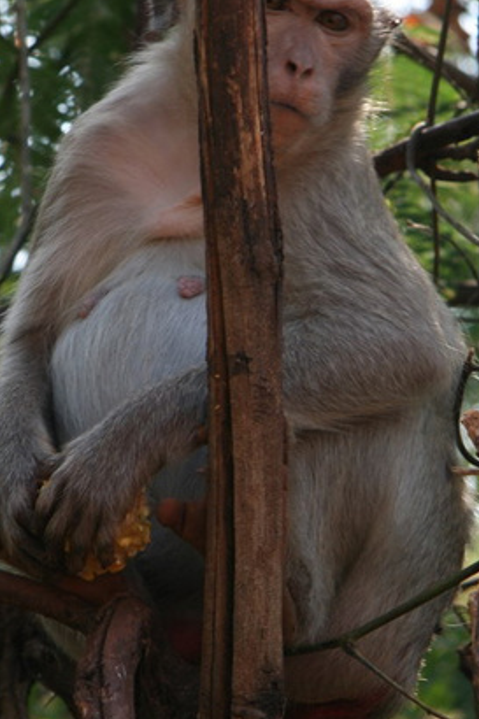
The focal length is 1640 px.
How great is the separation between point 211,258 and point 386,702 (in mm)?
1633

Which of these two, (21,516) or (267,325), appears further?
(21,516)

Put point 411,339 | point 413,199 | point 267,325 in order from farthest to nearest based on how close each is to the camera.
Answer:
point 413,199 → point 411,339 → point 267,325

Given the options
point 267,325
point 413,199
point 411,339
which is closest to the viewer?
point 267,325

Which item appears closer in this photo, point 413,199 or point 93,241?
point 93,241

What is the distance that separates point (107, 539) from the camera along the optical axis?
3146 mm

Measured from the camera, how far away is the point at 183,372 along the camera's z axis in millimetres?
3416

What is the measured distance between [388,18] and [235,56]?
1.97m

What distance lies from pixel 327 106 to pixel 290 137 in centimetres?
15

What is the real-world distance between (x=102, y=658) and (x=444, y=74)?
8.65ft

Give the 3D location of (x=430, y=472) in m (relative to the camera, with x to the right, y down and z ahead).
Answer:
(0.43, 0.25, 3.72)

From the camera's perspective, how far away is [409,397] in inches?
146

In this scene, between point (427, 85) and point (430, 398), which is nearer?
point (430, 398)

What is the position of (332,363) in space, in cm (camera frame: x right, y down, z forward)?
(20, 1, 361)

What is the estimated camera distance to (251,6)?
2.35 m

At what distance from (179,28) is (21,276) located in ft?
2.49

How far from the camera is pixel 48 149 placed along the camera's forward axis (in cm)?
524

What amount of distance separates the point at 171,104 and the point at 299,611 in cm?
136

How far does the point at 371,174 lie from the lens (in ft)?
13.6

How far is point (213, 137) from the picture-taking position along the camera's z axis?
2407 millimetres

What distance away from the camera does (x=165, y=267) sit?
12.8ft

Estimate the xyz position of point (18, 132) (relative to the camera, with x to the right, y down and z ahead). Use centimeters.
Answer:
(-70, -72, 518)

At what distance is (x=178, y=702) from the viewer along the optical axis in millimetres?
3128
